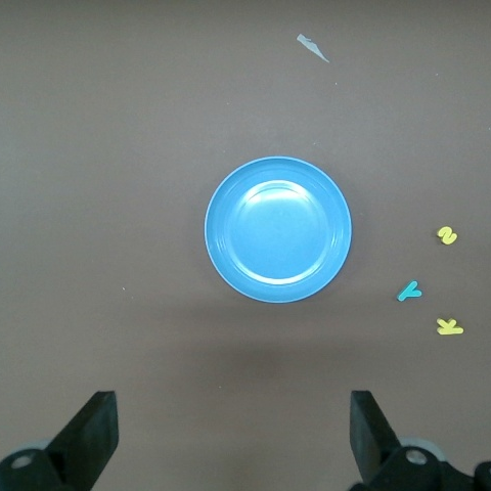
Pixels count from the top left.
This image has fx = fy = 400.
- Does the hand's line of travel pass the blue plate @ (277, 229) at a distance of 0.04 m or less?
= No.
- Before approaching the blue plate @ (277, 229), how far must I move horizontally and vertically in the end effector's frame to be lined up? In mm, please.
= 34 to the right; 56 up
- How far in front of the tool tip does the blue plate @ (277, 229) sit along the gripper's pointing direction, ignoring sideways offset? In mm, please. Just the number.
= 394
